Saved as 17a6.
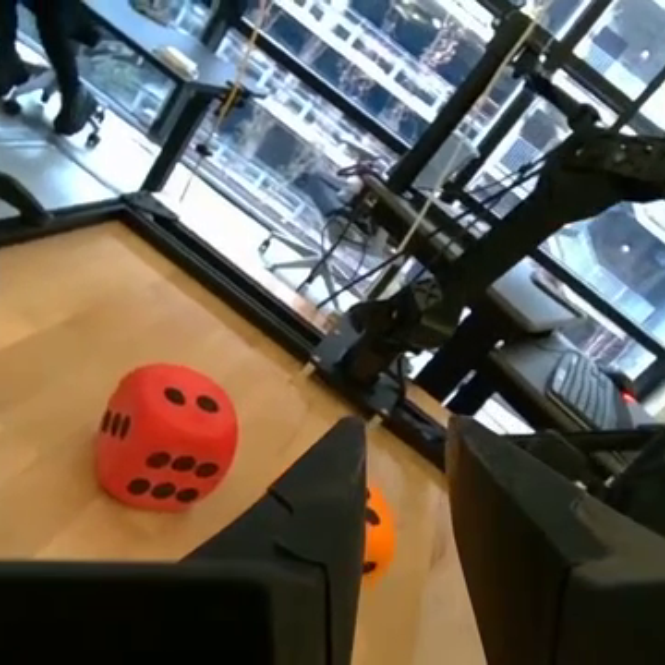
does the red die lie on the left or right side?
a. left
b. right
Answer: a. left
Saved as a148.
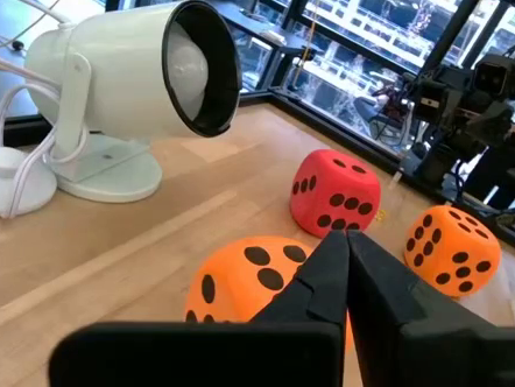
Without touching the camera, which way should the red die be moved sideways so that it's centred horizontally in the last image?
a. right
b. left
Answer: b. left
